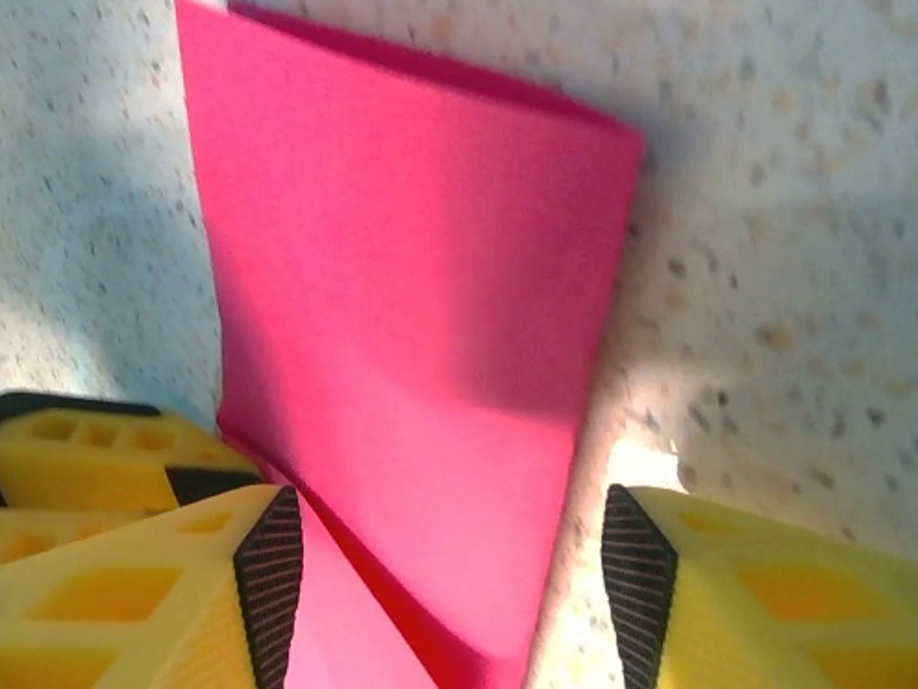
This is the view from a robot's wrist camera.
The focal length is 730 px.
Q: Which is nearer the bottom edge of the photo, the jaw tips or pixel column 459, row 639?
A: pixel column 459, row 639
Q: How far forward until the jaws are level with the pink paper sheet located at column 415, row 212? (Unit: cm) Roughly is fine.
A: 3 centimeters
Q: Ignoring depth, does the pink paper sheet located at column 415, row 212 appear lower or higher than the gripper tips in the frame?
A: higher
